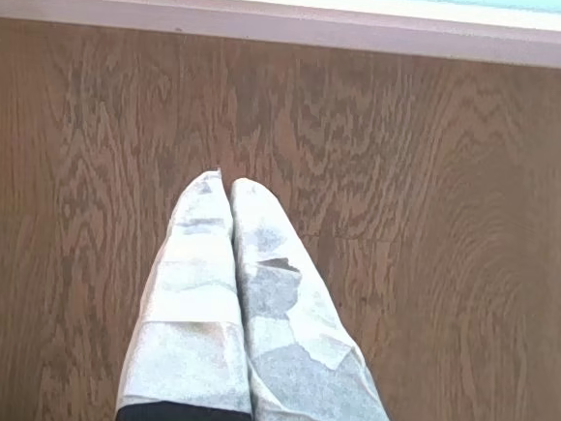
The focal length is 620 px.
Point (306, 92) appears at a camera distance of 73.3 cm.
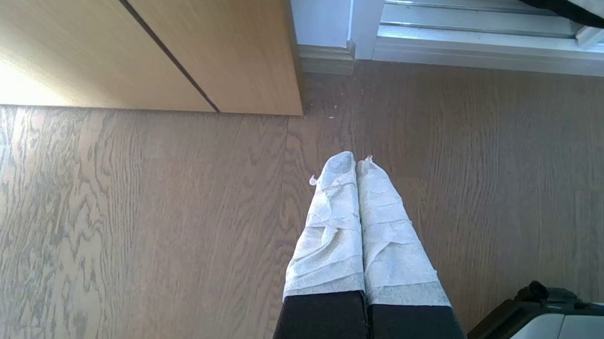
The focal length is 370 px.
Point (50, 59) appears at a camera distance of 52.6 cm.
